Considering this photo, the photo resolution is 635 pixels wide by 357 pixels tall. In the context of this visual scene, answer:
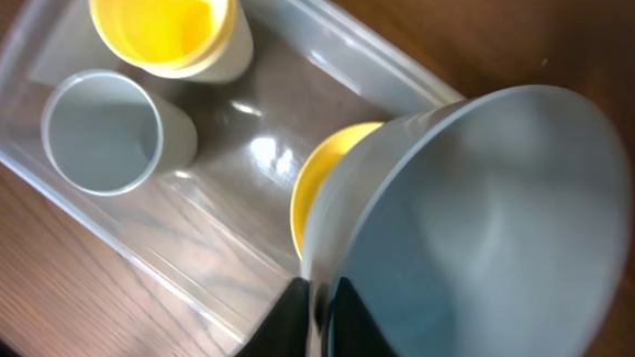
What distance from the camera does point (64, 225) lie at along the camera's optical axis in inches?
12.62

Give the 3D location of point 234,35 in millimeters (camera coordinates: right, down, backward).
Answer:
(-48, -83, -205)

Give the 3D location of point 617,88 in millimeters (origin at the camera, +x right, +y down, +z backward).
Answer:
(234, -70, -275)

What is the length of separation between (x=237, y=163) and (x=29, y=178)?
0.140 metres

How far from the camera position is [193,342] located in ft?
1.043

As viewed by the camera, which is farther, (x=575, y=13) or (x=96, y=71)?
(x=575, y=13)

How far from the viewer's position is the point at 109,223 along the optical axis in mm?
317

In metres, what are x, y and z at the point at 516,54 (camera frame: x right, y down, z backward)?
(0.158, -0.098, -0.279)

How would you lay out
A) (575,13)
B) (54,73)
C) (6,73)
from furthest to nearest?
(575,13), (54,73), (6,73)

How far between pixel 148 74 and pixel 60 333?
0.828 feet

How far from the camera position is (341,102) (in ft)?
0.958

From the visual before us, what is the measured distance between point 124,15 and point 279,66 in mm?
123

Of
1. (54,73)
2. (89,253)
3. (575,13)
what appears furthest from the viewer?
(89,253)

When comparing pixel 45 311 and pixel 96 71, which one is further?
pixel 45 311

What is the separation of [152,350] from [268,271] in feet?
0.435

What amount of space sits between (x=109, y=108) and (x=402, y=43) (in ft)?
0.742

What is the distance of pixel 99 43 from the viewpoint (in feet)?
0.806

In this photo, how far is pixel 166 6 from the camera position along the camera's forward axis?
207 mm

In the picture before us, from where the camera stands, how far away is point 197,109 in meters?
0.303

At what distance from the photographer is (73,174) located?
22.2cm

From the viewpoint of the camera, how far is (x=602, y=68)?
0.275m

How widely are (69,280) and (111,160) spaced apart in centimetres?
15.1

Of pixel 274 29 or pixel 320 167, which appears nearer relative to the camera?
pixel 320 167
